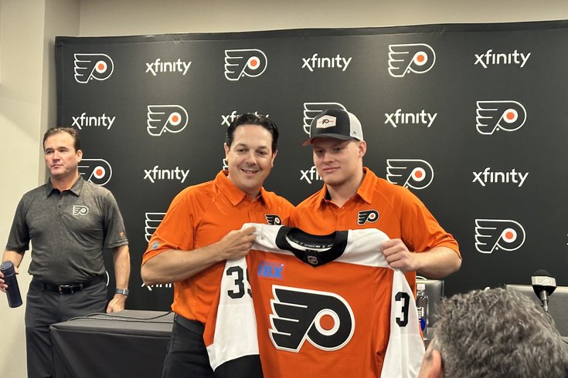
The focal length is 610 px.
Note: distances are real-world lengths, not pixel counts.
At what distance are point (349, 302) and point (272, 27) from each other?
3515 mm

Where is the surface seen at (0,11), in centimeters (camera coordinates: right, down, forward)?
(-235, -147, 508)

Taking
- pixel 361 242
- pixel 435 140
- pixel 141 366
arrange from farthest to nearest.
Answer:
1. pixel 435 140
2. pixel 141 366
3. pixel 361 242

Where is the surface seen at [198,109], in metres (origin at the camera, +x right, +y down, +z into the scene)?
(-0.69, -0.65, 4.96)

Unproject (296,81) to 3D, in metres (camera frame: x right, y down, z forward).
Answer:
(0.10, -0.84, 4.80)

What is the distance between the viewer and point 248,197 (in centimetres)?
242

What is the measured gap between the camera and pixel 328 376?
2.17 m

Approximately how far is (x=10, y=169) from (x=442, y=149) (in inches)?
136

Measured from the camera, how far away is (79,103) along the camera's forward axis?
512cm

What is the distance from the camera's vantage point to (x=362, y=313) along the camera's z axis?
7.11ft

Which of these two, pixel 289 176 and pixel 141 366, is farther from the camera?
pixel 289 176

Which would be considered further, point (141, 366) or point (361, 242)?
point (141, 366)

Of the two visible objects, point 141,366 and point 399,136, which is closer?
point 141,366

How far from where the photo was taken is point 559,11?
473 centimetres

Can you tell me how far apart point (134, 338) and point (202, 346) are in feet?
2.80

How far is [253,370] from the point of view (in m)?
2.23

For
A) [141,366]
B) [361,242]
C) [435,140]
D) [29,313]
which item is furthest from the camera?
[435,140]

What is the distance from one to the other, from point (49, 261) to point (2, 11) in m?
2.44

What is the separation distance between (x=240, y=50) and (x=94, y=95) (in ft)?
4.25

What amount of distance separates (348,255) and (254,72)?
2957mm

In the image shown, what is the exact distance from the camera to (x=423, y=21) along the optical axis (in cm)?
495

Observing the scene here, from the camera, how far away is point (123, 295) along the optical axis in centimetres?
396

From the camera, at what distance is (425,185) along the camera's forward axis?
4562 mm
